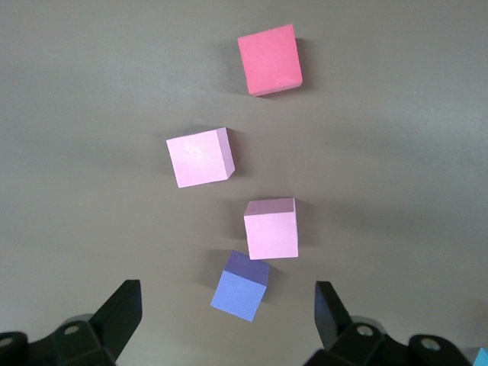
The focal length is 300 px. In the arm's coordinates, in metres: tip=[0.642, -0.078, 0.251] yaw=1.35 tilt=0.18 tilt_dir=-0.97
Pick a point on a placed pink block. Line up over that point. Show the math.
Placed pink block: at (270, 219)
Spot straight below the gripper: (260, 191)
Offset right in the image: about 0.015 m
Offset up in the image: about -0.020 m
Image right, in the arm's axes = (cos(yaw), sin(yaw)) = (cos(1.35), sin(1.35)) = (0.219, 0.976)
Image up, in the arm's axes = (-sin(yaw), cos(yaw)) = (-0.976, 0.219)
Move = offset right * image right + offset up * image up = 0.015 * (0.219, 0.976) + (-0.020) * (-0.976, 0.219) = (0.023, 0.010) m
New position = tip + move = (0.642, -0.078) + (0.023, 0.010) = (0.665, -0.068) m
Distance to move = sqrt(0.023^2 + 0.010^2) = 0.025 m
Lined up already (within 0.02 m)? 0.025 >= 0.02, so no
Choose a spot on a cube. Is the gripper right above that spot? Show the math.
Cube: at (242, 284)
Spot straight below the gripper: (260, 191)
Offset right in the image: about -0.021 m
Offset up in the image: about -0.111 m
Image right, in the arm's axes = (cos(yaw), sin(yaw)) = (cos(1.35), sin(1.35)) = (0.219, 0.976)
Image up, in the arm's axes = (-sin(yaw), cos(yaw)) = (-0.976, 0.219)
Move = offset right * image right + offset up * image up = -0.021 * (0.219, 0.976) + (-0.111) * (-0.976, 0.219) = (0.104, -0.045) m
New position = tip + move = (0.642, -0.078) + (0.104, -0.045) = (0.746, -0.123) m
Distance to move = sqrt(0.104^2 + (-0.045)^2) = 0.113 m
Lined up (within 0.02 m)? 0.113 >= 0.02, so no
